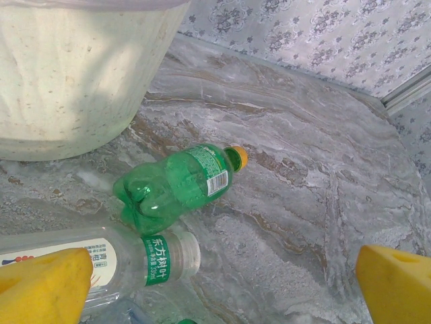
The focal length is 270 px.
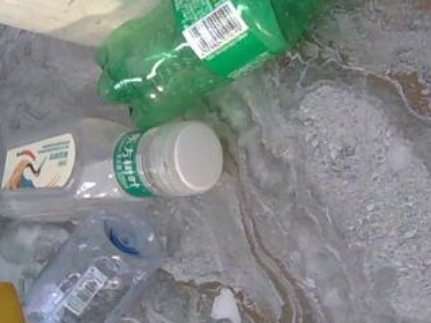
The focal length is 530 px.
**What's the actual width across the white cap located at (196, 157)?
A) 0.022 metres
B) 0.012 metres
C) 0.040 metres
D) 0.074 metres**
C

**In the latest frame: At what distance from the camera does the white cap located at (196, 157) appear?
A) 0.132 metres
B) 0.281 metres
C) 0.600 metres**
B

